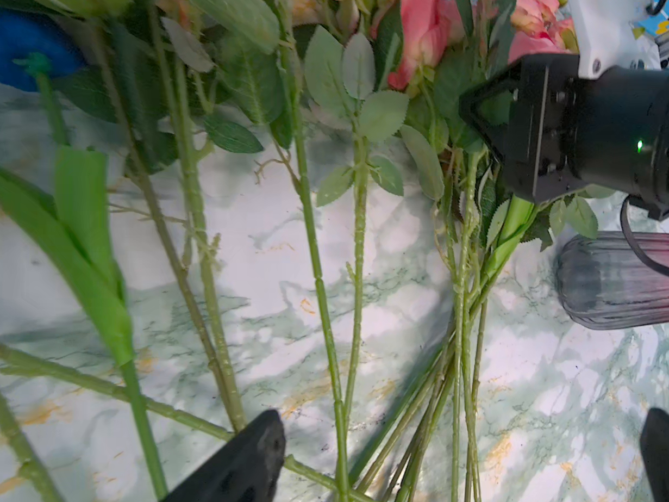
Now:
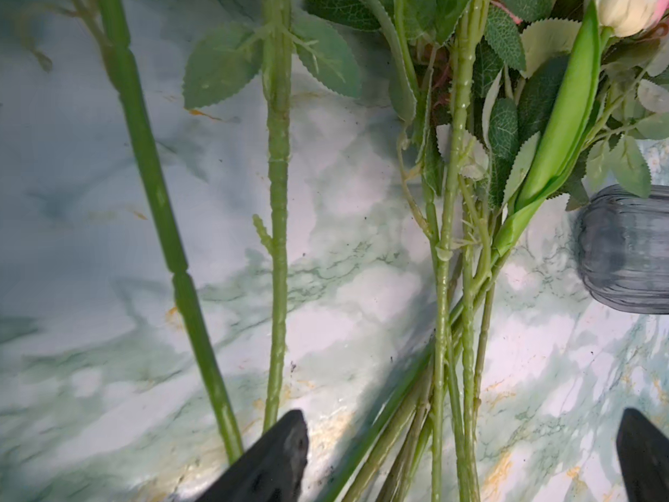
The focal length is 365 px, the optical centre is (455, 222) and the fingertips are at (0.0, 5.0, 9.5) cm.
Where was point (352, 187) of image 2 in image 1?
[396, 234]
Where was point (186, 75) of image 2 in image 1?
[319, 190]
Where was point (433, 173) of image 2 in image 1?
[451, 227]
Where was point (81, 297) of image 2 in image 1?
[265, 289]
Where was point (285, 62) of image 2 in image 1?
[365, 179]
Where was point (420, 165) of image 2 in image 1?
[445, 224]
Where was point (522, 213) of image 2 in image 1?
[501, 249]
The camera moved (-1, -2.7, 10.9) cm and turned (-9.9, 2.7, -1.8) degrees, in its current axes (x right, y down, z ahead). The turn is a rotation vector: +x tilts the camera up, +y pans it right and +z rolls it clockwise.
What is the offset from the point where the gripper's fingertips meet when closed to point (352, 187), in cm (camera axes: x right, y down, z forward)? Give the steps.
In image 1: (396, 234)
Lens distortion: small
Without the rotation = (396, 234) rotated by (9.9, -2.7, 1.8) degrees = (378, 168)
Shift in x = 378 - 352 = 26 px
Pixels from centre = 378 - 455 = -77 px
Depth = (focal length * move right - pixels from centre * move ahead) / shift = (365 * (-1) - (-77) * 10.9) / 26 = (-365 - (-839.3)) / 26 = 474.3 / 26 = 18.2 cm
Right of the camera = (x - centre x) * depth / focal length = (352 - 455) * 18.2 / 365 = -5.1 cm
Down from the camera = (y - centre y) * depth / focal length = (187 - 222) * 18.2 / 365 = -1.7 cm
From the fingertips = (right, down, depth) - fingertips = (-5.1, -1.7, 18.2) - (0.0, 5.0, 9.5) = (-5.1, -6.7, 8.7) cm
Between the fingers? no
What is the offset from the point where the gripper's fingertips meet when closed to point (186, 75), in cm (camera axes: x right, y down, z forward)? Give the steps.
In image 1: (319, 190)
Lens distortion: small
Without the rotation = (319, 190) rotated by (9.9, -2.7, 1.8) degrees = (296, 119)
Shift in x = 296 - 186 = 110 px
Pixels from centre = 296 - 455 = -159 px
Depth = (focal length * move right - pixels from centre * move ahead) / shift = (365 * (-1) - (-159) * 10.9) / 110 = (-365 - (-1733.1)) / 110 = 1368.1 / 110 = 12.4 cm
Right of the camera ≈ -9.2 cm
Down from the camera ≈ -4.7 cm
From the fingertips = (right, down, depth) - fingertips = (-9.2, -4.7, 12.4) - (0.0, 5.0, 9.5) = (-9.2, -9.7, 2.9) cm
Between the fingers? no
